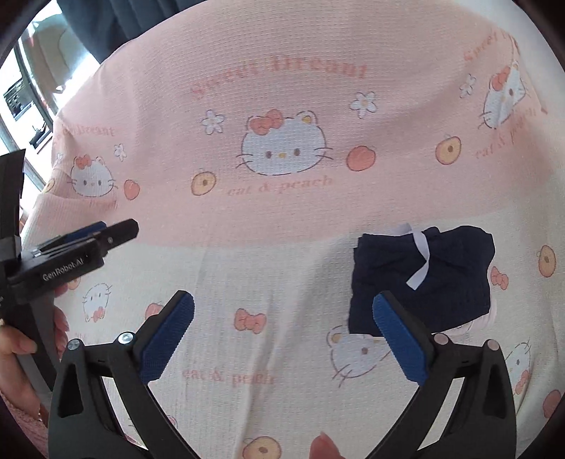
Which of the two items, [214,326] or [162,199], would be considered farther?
[162,199]

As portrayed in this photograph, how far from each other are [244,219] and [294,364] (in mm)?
295

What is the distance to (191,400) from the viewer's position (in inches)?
11.01

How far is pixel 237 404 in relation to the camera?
0.272 m

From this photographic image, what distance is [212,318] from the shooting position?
360 millimetres

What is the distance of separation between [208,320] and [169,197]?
337mm

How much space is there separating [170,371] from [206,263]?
235mm

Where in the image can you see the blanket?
(283,212)

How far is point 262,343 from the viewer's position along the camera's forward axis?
0.325 metres

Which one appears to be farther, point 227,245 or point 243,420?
point 227,245

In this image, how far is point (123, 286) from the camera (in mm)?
422

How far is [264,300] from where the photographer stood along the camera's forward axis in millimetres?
359

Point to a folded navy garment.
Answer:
[420,279]

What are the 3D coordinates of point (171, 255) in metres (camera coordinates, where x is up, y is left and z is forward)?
(-0.043, 0.252, 0.441)

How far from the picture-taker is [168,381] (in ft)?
0.991

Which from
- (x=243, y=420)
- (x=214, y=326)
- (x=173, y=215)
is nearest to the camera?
(x=243, y=420)

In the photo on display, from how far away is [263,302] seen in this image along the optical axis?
14.06 inches

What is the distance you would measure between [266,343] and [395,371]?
0.210 meters

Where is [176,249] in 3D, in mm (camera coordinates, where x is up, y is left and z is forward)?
(-30, 240, 446)
